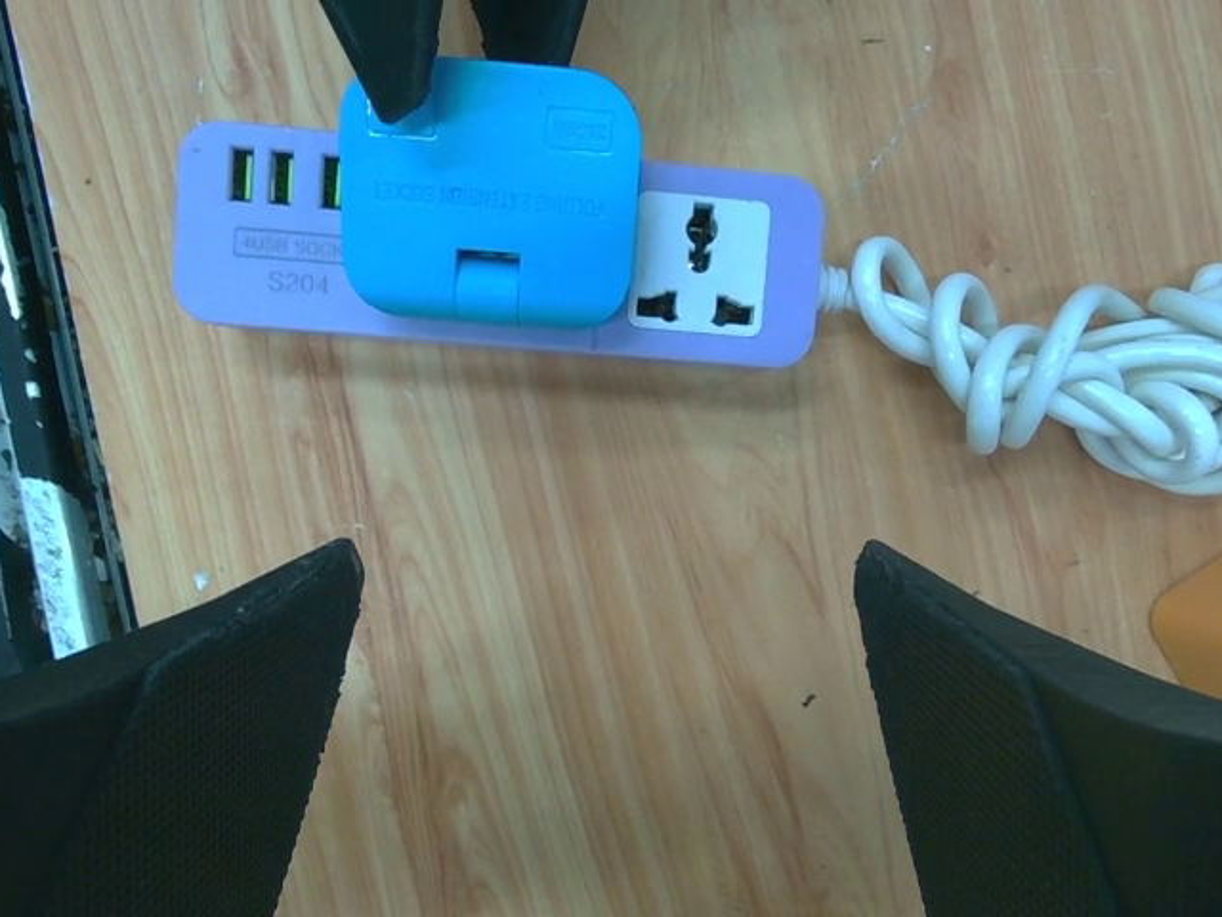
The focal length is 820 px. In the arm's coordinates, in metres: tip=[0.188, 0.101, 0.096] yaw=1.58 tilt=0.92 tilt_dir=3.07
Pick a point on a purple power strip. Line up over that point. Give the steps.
Purple power strip: pixel (260, 277)
Going straight down, the gripper lands at: (583, 536)
Error right in the picture ≈ -0.080 m
Error up in the picture ≈ 0.064 m
Picture right, in the arm's axes = (cos(yaw), sin(yaw)) = (cos(1.58), sin(1.58)) = (-0.009, 1.000)
Picture up, in the arm's axes = (-sin(yaw), cos(yaw)) = (-1.000, -0.009)
Move = error right × picture right + error up × picture up = -0.080 × (-0.009, 1.000) + 0.064 × (-1.000, -0.009) = (-0.063, -0.081) m
New position = tip + move = (0.188, 0.101) + (-0.063, -0.081) = (0.125, 0.020) m
Distance to move = √((-0.063)² + (-0.081)²) = 0.103 m
Already lined up (within 0.02 m)? 0.103 ≥ 0.02, so no
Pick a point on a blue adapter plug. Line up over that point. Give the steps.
Blue adapter plug: pixel (491, 186)
Going straight down, the gripper lands at: (583, 536)
Error right in the picture ≈ -0.023 m
Error up in the picture ≈ 0.078 m
Picture right, in the arm's axes = (cos(yaw), sin(yaw)) = (cos(1.58), sin(1.58)) = (-0.009, 1.000)
Picture up, in the arm's axes = (-sin(yaw), cos(yaw)) = (-1.000, -0.009)
Move = error right × picture right + error up × picture up = -0.023 × (-0.009, 1.000) + 0.078 × (-1.000, -0.009) = (-0.078, -0.024) m
New position = tip + move = (0.188, 0.101) + (-0.078, -0.024) = (0.110, 0.077) m
Distance to move = √((-0.078)² + (-0.024)²) = 0.082 m
Already lined up (within 0.02 m)? 0.082 ≥ 0.02, so no
